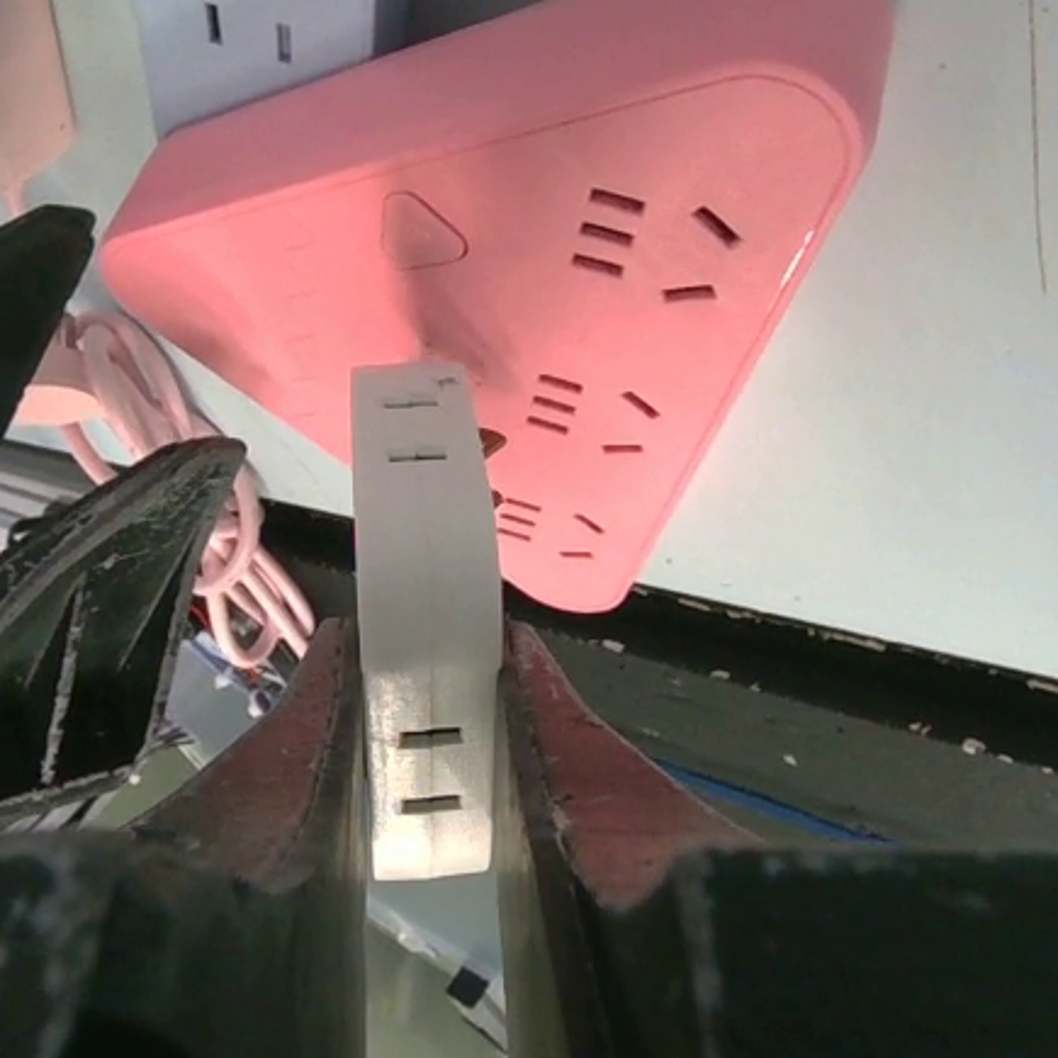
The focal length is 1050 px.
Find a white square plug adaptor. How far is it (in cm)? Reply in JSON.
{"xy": [266, 6], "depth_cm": 16.8}
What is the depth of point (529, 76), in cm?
14.2
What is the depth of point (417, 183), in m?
0.152
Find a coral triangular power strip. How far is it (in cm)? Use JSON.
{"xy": [531, 205], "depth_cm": 14.9}
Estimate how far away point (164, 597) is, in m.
0.212
